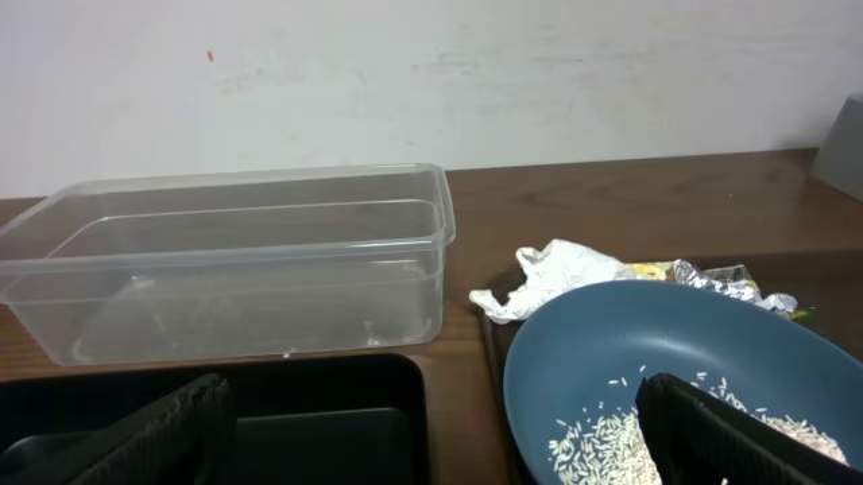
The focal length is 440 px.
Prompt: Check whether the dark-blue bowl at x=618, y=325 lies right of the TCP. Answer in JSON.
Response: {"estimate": true}

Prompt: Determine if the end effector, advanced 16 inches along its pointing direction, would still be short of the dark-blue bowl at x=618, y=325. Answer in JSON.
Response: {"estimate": false}

